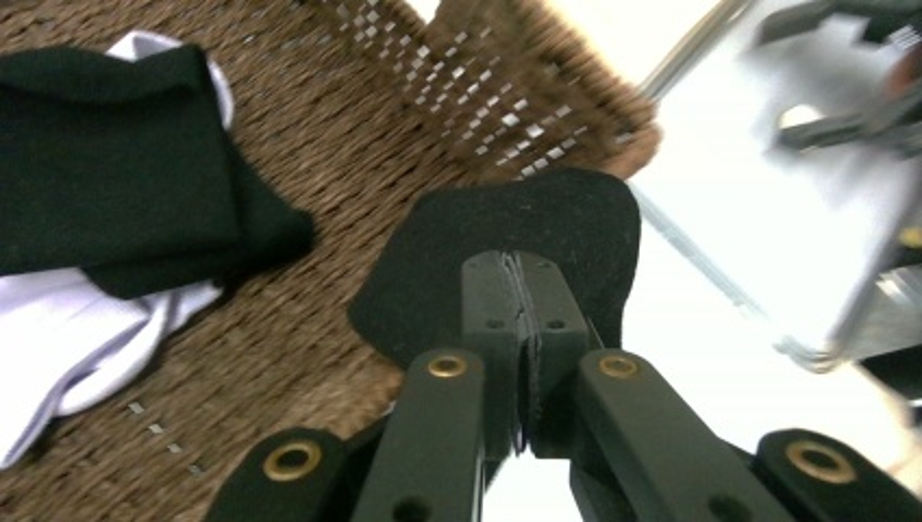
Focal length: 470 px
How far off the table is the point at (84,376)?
1.5 centimeters
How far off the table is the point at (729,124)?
0.0 centimeters
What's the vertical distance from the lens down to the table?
23.4 centimeters
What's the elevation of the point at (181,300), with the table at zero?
1.5 centimeters
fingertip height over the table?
12.8 centimeters
